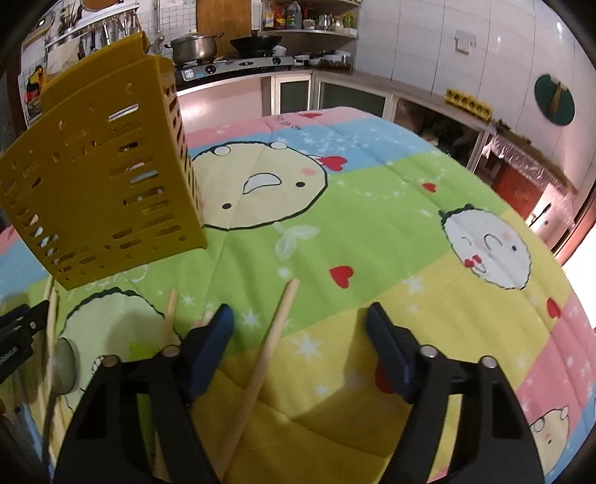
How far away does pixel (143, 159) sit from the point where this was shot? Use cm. Looks like 9.7 centimetres.
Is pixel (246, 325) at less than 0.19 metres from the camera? Yes
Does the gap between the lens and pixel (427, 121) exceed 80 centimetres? Yes
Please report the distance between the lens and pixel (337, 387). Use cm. About 9.5 centimetres.
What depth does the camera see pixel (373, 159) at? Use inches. Close to 9.0 inches.
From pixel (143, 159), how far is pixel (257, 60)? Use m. My estimate is 1.275 metres.
